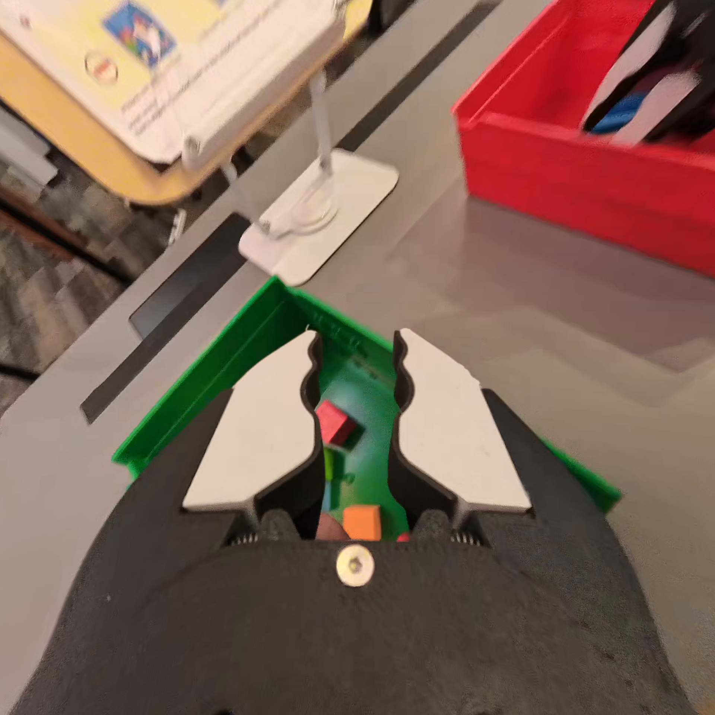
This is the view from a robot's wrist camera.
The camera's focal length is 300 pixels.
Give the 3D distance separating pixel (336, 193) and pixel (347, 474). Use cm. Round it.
About 39 centimeters.
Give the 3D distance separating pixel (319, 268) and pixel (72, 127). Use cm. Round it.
About 25 centimeters.
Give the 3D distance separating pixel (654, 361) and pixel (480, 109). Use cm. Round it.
About 29 centimeters.
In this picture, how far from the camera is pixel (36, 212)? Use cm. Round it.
About 190 centimeters.
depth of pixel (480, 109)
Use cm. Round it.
About 31 centimeters.
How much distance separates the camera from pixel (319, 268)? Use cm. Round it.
About 40 centimeters.
